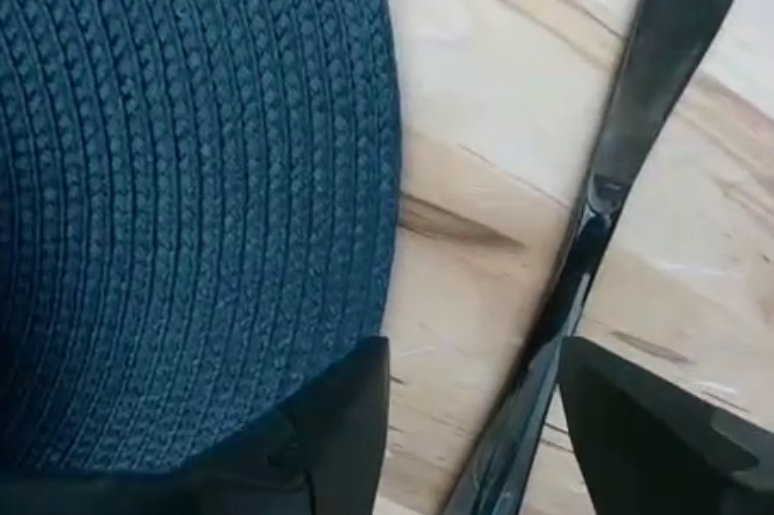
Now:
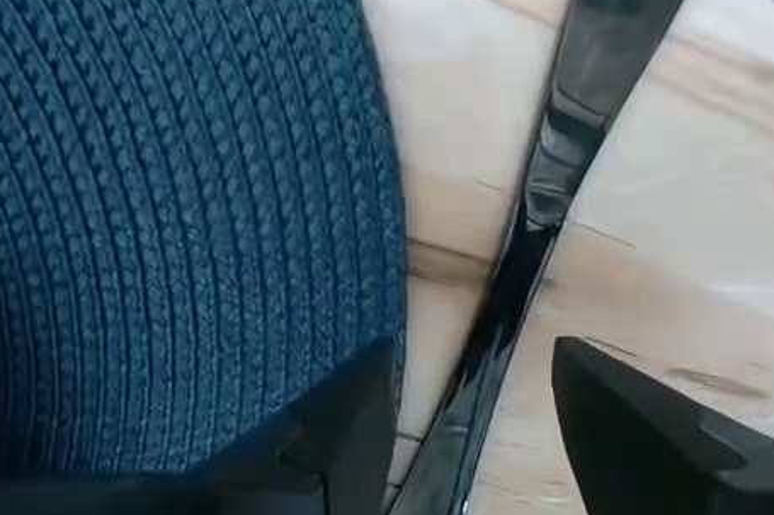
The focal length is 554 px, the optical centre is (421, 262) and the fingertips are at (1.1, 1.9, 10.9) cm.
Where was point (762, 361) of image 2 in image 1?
[690, 332]
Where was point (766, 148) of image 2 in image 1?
[703, 147]
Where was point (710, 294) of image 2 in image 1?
[651, 269]
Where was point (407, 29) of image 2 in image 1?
[420, 11]
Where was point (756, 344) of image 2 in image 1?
[685, 316]
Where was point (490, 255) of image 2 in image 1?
[469, 215]
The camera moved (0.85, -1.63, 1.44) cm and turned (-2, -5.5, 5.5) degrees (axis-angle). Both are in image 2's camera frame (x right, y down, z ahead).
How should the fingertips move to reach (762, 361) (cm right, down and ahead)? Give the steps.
Match in image 1: (690, 332)
Lens distortion: small
With the camera's turn undone = (690, 332) rotated by (2, 5.5, -5.5) degrees = (763, 286)
Disparity in y = 286 - 361 = -75 px
Pixels from centre = 286 - 262 = 24 px
Depth = (focal length × move down - pixels from centre × move ahead) / disparity = (554 × (-1.63) - 24 × 1.44) / (-75) = (-903.02 - 34.56) / (-75) = -937.58 / (-75) = 12.5 cm
Right of the camera = (x - centre x) × depth / focal length = (762 - 421) × 12.5 / 554 = 7.7 cm
Down from the camera = (y - centre y) × depth / focal length = (361 - 262) × 12.5 / 554 = 2.2 cm
Offset = (right, down, depth) - fingertips = (7.7, 2.2, 12.5) - (1.1, 1.9, 10.9) = (6.6, 0.3, 1.6) cm
Between the fingers? no
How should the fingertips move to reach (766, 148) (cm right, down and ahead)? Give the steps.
Match in image 1: (703, 147)
Lens distortion: small
With the camera's turn undone = (703, 147) rotated by (2, 5.5, -5.5) degrees = (762, 89)
Disparity in y = 89 - 148 = -59 px
Pixels from centre = 89 - 262 = -173 px
Depth = (focal length × move down - pixels from centre × move ahead) / disparity = (554 × (-1.63) - (-173) × 1.44) / (-59) = (-903.02 - (-249.12)) / (-59) = -653.9 / (-59) = 11.1 cm
Right of the camera = (x - centre x) × depth / focal length = (766 - 421) × 11.1 / 554 = 6.9 cm
Down from the camera = (y - centre y) × depth / focal length = (148 - 262) × 11.1 / 554 = -2.3 cm
Offset = (right, down, depth) - fingertips = (6.9, -2.3, 11.1) - (1.1, 1.9, 10.9) = (5.8, -4.2, 0.2) cm
Between the fingers? no
